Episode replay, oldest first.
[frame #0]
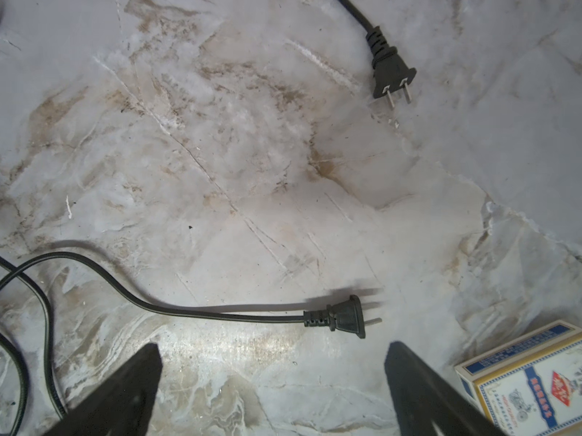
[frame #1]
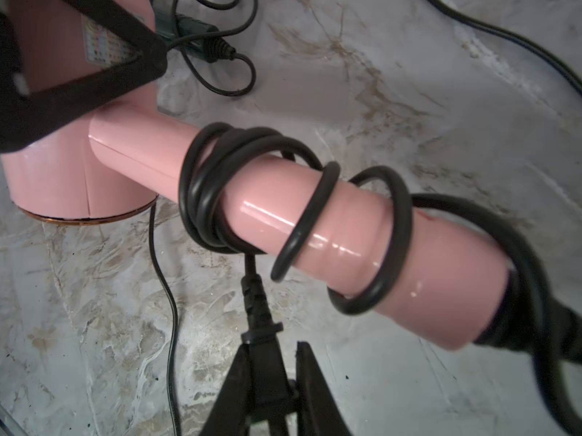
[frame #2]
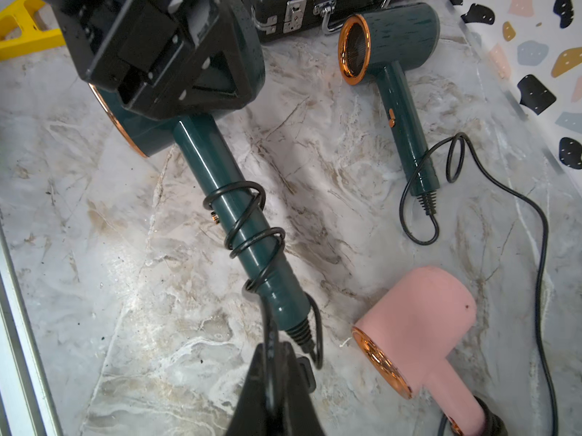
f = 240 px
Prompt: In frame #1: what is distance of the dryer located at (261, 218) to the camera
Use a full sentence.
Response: From where the picture was taken, the dryer located at (261, 218) is about 8.4cm away.

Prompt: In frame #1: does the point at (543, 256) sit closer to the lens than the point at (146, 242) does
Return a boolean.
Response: True

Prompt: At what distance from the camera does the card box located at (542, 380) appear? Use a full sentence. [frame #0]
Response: Seen from the camera, the card box located at (542, 380) lies at a depth of 19.2cm.

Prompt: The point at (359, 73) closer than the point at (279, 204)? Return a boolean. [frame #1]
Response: False

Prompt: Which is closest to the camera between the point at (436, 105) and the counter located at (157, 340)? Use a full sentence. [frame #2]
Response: Of the point at (436, 105) and the counter located at (157, 340), the one in front from the camera's view is the counter located at (157, 340).

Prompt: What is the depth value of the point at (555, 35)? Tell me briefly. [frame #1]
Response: The scene depth at the point at (555, 35) is 19.4cm.

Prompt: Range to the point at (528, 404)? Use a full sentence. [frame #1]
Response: From the look of it, the point at (528, 404) is 17.3cm from the camera.

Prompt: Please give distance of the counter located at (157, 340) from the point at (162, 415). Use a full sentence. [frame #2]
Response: Measured point to point, the counter located at (157, 340) and the point at (162, 415) are 7.2cm apart.

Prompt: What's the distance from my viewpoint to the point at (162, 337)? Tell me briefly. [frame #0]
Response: Measured from the camera, the point at (162, 337) is 19.9cm away.

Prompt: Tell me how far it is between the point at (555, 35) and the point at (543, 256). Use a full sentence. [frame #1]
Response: A straight line from the point at (555, 35) to the point at (543, 256) would be 15.2cm long.

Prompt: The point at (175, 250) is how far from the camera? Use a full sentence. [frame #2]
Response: The distance from the camera to the point at (175, 250) is 28.7cm.

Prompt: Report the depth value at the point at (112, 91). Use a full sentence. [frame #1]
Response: From the look of it, the point at (112, 91) is 9.8cm from the camera.

